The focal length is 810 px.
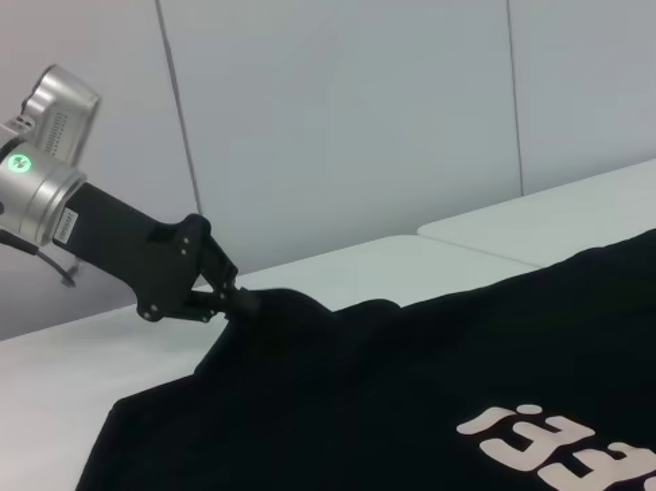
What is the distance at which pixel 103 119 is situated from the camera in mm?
797

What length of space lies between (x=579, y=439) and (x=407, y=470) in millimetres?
89

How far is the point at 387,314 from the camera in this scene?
1.956ft

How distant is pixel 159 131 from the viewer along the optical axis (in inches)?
32.21

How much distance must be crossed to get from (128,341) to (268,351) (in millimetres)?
156

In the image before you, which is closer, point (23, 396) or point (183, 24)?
point (23, 396)

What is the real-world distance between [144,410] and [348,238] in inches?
16.99

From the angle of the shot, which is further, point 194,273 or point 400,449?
point 194,273

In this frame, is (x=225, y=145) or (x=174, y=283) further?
(x=225, y=145)

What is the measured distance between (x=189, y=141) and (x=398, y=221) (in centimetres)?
25.4

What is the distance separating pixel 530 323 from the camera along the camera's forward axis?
0.568 m

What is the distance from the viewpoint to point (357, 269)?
765mm

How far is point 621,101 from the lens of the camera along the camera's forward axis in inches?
39.99

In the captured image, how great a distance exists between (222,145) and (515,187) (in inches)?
14.32

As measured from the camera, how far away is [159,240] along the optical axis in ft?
1.887

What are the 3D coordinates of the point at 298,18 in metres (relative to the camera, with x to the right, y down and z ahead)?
(-0.030, -0.235, 0.846)

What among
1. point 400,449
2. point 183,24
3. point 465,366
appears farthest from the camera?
point 183,24

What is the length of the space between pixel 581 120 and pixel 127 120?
54.3 centimetres

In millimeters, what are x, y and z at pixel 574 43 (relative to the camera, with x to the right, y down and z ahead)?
(296, -243, 973)

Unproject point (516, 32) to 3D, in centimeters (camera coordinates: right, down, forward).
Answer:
(21.9, -24.7, 94.2)

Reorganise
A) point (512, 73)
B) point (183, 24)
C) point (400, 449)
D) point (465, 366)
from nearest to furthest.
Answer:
point (400, 449), point (465, 366), point (183, 24), point (512, 73)

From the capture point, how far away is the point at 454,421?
44.9cm

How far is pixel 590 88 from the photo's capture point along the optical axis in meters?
0.994
